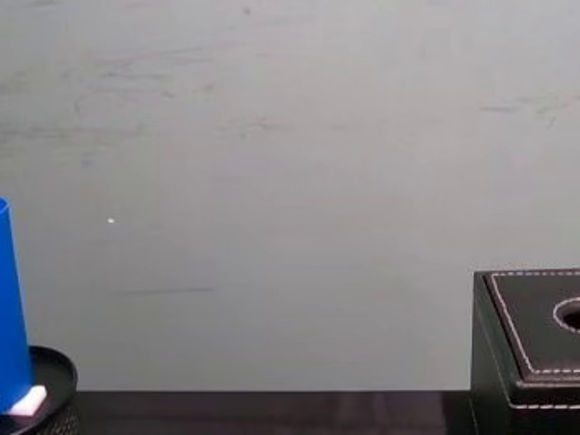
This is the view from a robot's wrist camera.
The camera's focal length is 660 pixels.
Operator: Please report the distance between the lens and the point at [469, 276]. I need it in centimetres.
Robot: Approx. 73.0 cm
Operator: How much distance separates the camera from the point at [393, 63]? I need it in centimetres.
Robot: Approx. 67.2 cm
Operator: Which is at a greater distance from the camera, the point at [569, 324] or the point at [579, 412]?
Robot: The point at [569, 324]
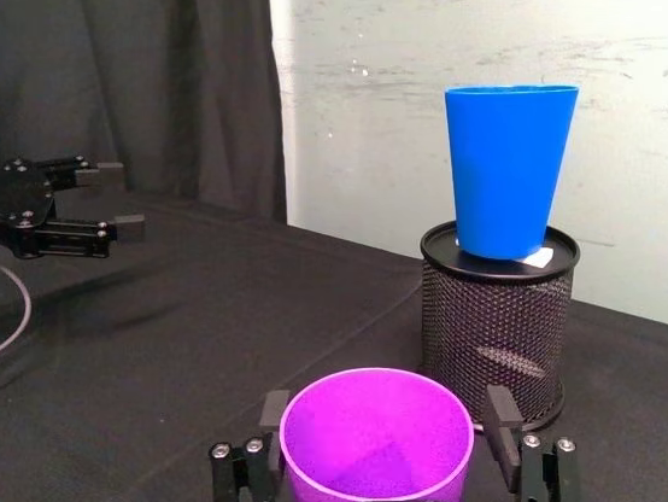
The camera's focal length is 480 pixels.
Operator: Please report the distance between the lens and the point at [0, 228]. I need it in centimetres.
Robot: Approx. 30.1 cm
Operator: How much distance separates the camera from the point at [437, 45]? I need it in centimetres.
Robot: Approx. 72.7 cm
Operator: Which is at a greater distance from the camera, the point at [573, 233] or the point at [126, 121]?
Robot: The point at [126, 121]
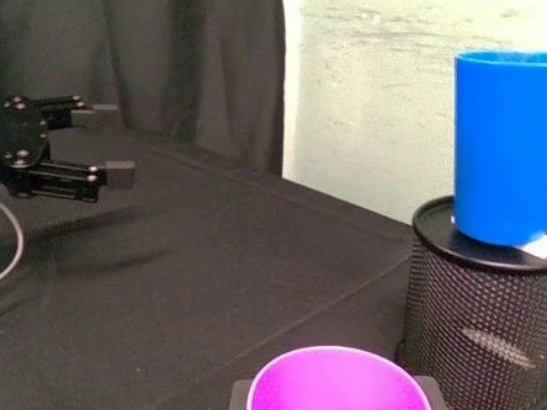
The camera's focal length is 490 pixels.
Operator: Please report the distance between the lens and the point at [170, 261]. I need it in centimetres.
Robot: Approx. 41.4 cm
Operator: How much distance separates the camera from the point at [1, 405]? I need it in centimetres.
Robot: Approx. 25.8 cm
Operator: Which is at a greater distance from the camera, the point at [481, 213] or the point at [232, 341]?
Robot: The point at [232, 341]
